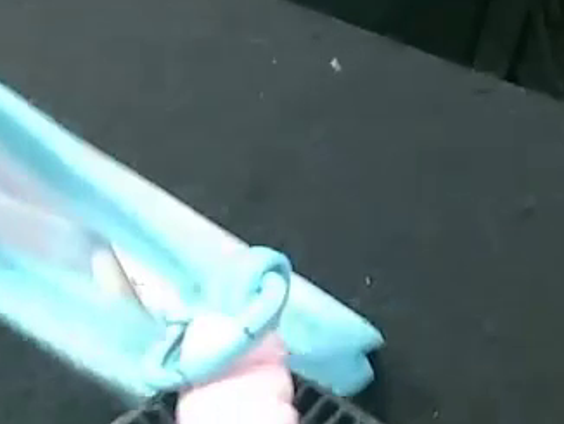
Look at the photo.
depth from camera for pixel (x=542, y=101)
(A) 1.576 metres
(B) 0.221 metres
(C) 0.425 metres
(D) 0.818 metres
C
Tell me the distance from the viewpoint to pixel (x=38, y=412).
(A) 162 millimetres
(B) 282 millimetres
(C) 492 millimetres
B
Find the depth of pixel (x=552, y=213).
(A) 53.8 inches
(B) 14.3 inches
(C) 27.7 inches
B
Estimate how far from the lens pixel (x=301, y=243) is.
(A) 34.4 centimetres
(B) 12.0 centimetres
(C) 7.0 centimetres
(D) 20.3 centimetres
A
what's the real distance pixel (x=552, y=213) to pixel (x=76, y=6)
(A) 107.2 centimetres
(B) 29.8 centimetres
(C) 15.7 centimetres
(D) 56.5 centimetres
B
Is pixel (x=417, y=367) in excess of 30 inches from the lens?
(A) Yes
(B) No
B
